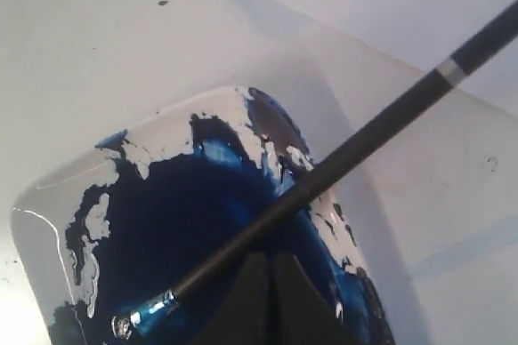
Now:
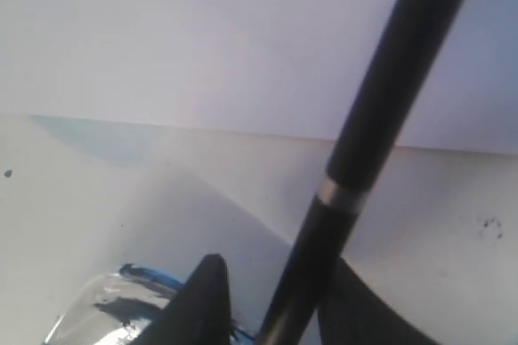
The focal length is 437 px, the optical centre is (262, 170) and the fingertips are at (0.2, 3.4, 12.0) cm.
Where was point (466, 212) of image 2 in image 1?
[481, 149]
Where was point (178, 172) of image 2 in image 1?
[302, 54]
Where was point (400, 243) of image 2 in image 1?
[428, 155]
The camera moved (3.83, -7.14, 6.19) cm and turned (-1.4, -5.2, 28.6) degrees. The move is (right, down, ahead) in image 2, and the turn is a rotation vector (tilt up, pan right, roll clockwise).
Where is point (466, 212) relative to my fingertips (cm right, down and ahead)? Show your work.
Match in image 1: (481, 149)
Lens distortion: small
With the camera's turn undone = (481, 149) rotated by (1.4, 5.2, -28.6) degrees = (490, 20)
Parallax in y = 20 - 212 = -192 px
Pixels from centre = 20 - 170 = -150 px
Depth = (focal length × move down - pixels from centre × move ahead) / parallax = (437 × (-7.14) - (-150) × 6.19) / (-192) = (-3120.18 - (-928.5)) / (-192) = -2191.68 / (-192) = 11.4 cm
Right of the camera = (x - centre x) × depth / focal length = (466 - 262) × 11.4 / 437 = 5.3 cm
Down from the camera = (y - centre y) × depth / focal length = (212 - 170) × 11.4 / 437 = 1.1 cm
Offset = (right, down, depth) - fingertips = (5.3, 1.1, 11.4) - (0.2, 3.4, 12.0) = (5.1, -2.3, -0.6) cm
Between the fingers? no
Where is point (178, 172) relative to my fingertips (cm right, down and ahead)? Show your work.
Match in image 1: (302, 54)
Lens distortion: small
With the camera's turn undone = (302, 54) rotated by (1.4, 5.2, -28.6) degrees = (277, 27)
Parallax in y = 27 - 172 = -145 px
Pixels from centre = 27 - 170 = -143 px
Depth = (focal length × move down - pixels from centre × move ahead) / parallax = (437 × (-7.14) - (-143) × 6.19) / (-145) = (-3120.18 - (-885.17)) / (-145) = -2235.01 / (-145) = 15.4 cm
Right of the camera = (x - centre x) × depth / focal length = (178 - 262) × 15.4 / 437 = -3.0 cm
Down from the camera = (y - centre y) × depth / focal length = (172 - 170) × 15.4 / 437 = 0.1 cm
Offset = (right, down, depth) - fingertips = (-3.0, 0.1, 15.4) - (0.2, 3.4, 12.0) = (-3.2, -3.3, 3.4) cm
Between the fingers? no
